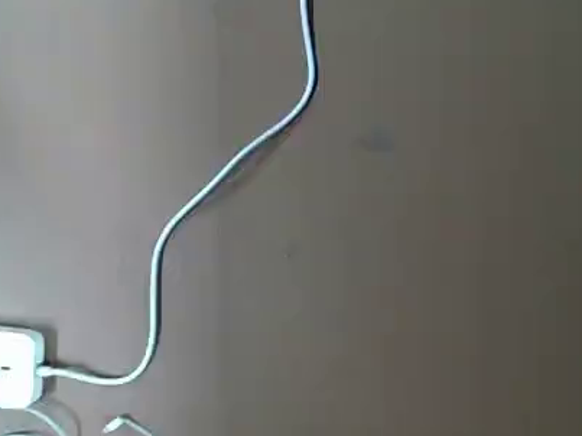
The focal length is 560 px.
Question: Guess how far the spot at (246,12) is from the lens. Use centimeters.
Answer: 63.3

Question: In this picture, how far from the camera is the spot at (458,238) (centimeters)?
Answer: 62.6

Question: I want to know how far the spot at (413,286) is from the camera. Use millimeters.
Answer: 628

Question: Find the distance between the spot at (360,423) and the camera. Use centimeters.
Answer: 62.9

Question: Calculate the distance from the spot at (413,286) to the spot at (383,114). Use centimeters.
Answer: 19.4

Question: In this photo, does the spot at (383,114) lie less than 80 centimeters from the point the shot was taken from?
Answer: yes

